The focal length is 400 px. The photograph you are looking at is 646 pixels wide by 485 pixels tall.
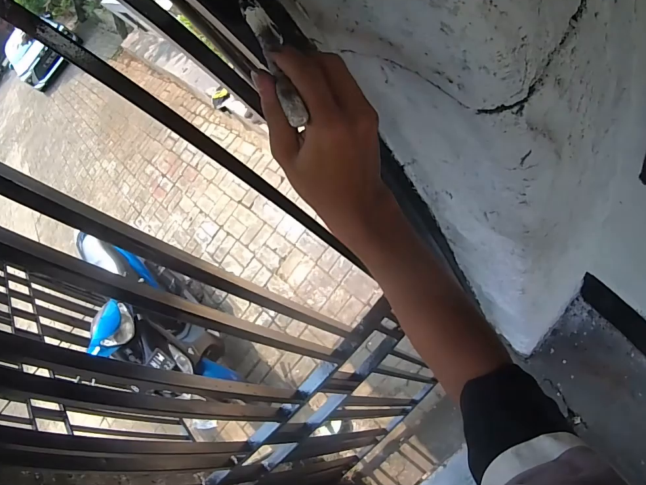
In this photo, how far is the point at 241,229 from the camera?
9.446 feet

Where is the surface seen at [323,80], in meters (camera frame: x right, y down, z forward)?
(0.003, -0.104, 0.246)

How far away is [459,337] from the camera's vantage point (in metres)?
0.34

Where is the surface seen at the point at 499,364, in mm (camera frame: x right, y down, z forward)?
(169, 111, 342)

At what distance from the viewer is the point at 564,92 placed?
0.974 feet

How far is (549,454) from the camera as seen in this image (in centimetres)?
22.0

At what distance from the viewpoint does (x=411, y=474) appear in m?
1.78

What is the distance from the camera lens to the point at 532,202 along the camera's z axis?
397 mm

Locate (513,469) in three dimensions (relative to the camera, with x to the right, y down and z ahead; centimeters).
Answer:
(14.1, 15.5, 22.9)

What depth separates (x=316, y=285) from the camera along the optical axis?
8.065 feet

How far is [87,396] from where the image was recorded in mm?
1711

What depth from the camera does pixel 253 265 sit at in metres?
2.71
